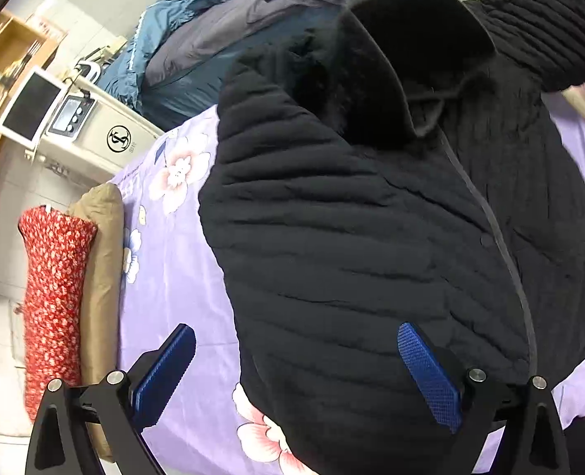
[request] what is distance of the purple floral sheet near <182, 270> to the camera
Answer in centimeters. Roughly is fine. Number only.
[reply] 35
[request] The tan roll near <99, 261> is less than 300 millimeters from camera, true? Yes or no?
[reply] No.
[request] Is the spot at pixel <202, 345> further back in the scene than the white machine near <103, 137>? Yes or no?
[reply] No.
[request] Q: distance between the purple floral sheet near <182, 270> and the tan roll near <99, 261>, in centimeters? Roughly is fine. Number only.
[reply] 20
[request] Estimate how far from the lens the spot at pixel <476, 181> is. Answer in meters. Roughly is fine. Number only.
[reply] 0.20
